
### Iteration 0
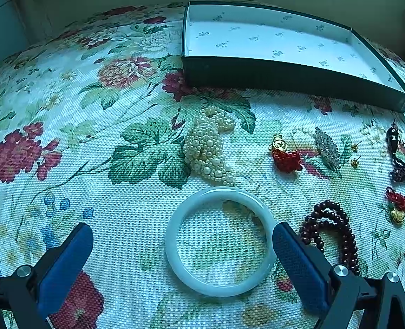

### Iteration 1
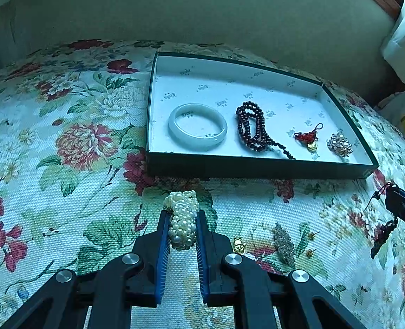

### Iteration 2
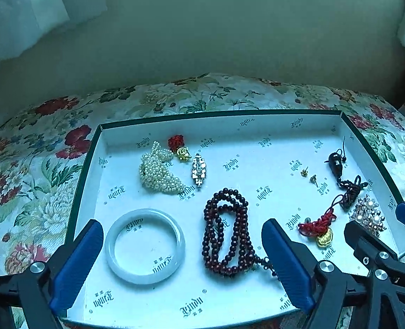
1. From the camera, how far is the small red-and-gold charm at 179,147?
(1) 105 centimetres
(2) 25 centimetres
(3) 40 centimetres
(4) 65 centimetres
(2) 25 centimetres
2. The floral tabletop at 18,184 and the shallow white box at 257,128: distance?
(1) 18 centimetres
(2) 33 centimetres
(2) 33 centimetres
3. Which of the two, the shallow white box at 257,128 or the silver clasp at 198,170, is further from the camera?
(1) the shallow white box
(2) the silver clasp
(1) the shallow white box
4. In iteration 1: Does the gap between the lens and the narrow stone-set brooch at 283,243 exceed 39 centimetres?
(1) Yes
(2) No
(2) No
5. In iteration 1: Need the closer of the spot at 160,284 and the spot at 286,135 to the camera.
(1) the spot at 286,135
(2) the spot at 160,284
(2) the spot at 160,284
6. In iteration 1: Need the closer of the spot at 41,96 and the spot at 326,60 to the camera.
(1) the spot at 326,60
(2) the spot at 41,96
(2) the spot at 41,96
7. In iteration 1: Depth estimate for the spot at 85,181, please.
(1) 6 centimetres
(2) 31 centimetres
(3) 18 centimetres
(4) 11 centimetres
(3) 18 centimetres
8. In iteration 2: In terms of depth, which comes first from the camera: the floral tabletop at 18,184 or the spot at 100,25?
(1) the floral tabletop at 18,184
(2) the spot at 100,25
(1) the floral tabletop at 18,184
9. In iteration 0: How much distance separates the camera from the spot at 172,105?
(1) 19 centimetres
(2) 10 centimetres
(1) 19 centimetres
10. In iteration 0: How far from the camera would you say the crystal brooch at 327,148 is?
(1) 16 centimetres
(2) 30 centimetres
(1) 16 centimetres
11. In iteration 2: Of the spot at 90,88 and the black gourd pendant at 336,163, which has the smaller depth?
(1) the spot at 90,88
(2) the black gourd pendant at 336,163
(2) the black gourd pendant at 336,163
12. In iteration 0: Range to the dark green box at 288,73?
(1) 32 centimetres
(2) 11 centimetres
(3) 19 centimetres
(3) 19 centimetres
